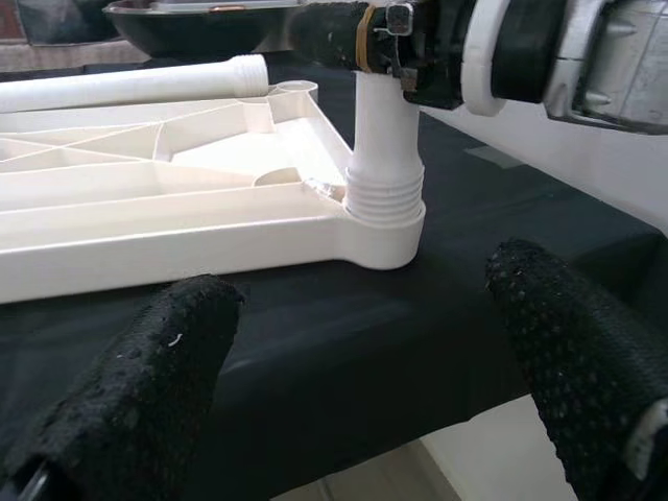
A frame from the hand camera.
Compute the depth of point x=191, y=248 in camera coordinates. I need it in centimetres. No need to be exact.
Approximately 23cm.
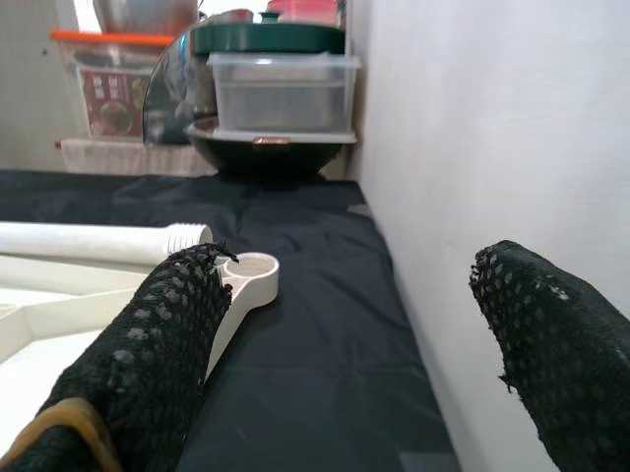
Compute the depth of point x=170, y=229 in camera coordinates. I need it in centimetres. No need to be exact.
Approximately 39cm.
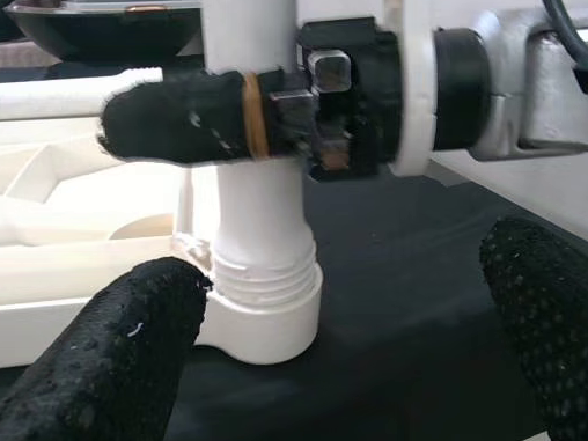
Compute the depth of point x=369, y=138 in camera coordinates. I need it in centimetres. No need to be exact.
Approximately 16cm.
